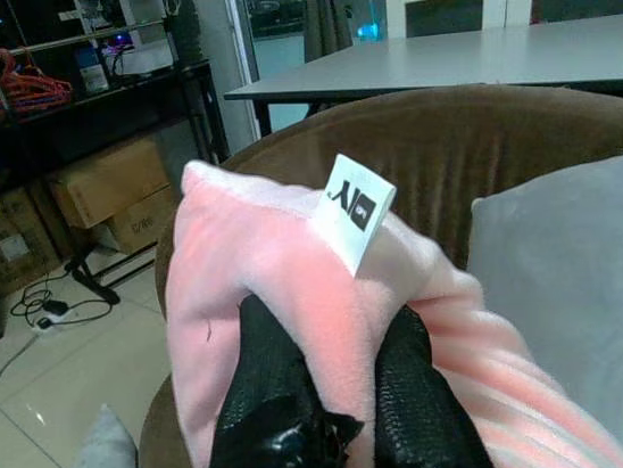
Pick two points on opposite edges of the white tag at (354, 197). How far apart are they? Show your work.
Actual span ≈ 1.3 cm
Endpoints: (330, 245), (369, 170)
Apparent span = √((369 - 330)² + (245 - 170)²) = 85 px
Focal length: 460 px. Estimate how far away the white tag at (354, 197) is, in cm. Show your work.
Distance = focal length · actual span / apparent span = 460 · 1.3 / 85 = 7.0 cm
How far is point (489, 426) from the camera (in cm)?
9.8
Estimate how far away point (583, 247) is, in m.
0.435
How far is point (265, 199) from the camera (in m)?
0.116
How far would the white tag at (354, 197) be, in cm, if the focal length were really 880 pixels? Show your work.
Distance = focal length · actual span / apparent span = 880 · 1.3 / 85 = 13.5 cm
